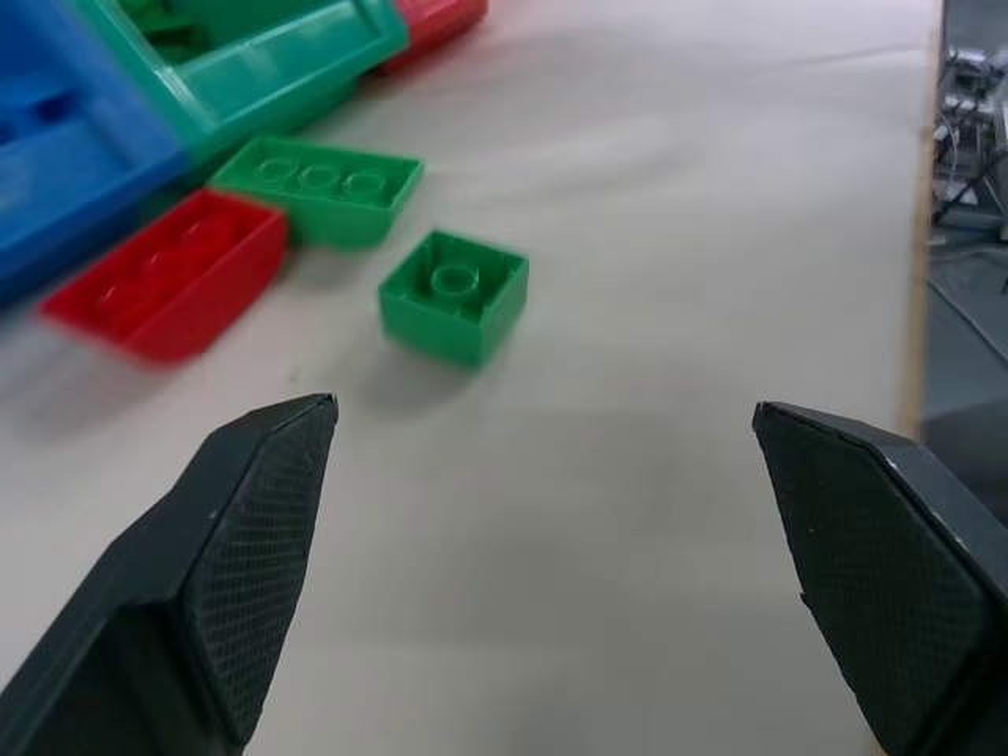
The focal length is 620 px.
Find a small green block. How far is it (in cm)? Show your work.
Pixel: (340, 197)
Edge pixels: (214, 176), (402, 207)
Span in pixels = √((402 - 214)² + (207 - 176)²) = 191 px
True span ≈ 6.1 cm
Depth = focal length · true span / span in pixels = 620 · 6.1 / 191 = 19.8 cm
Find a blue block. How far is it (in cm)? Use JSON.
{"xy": [85, 150], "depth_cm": 17.0}
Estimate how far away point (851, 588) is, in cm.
7.5
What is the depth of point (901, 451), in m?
0.07
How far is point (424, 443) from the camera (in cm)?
14.9
